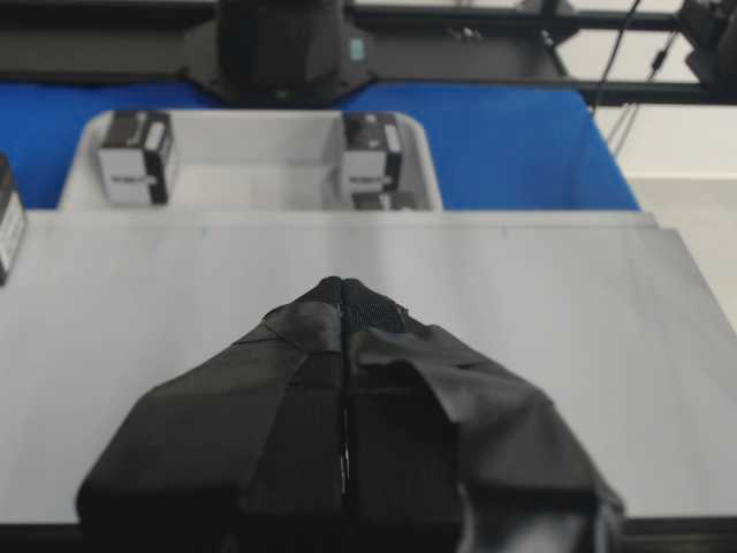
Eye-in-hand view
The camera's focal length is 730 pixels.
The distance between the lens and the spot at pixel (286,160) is 69.0 cm.
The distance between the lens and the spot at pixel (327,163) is 69.0 cm.
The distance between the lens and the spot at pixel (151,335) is 44.1 cm.
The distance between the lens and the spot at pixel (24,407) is 40.6 cm.
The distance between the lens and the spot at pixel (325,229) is 50.5 cm.
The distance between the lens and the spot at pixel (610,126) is 141.4 cm.
